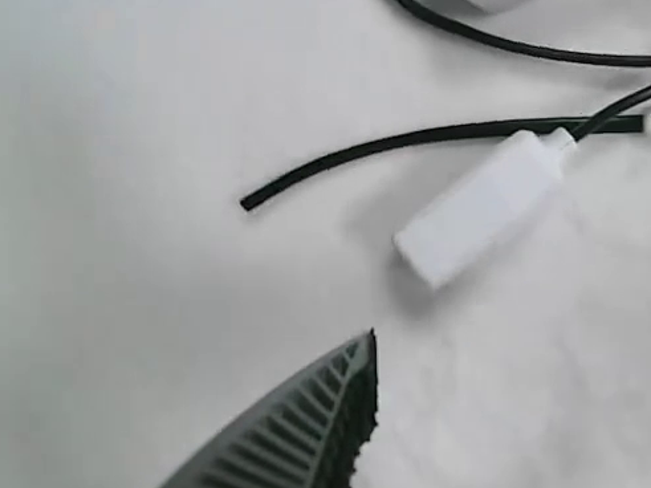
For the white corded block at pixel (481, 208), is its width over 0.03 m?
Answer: no
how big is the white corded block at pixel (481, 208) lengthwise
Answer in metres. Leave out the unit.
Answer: 0.051
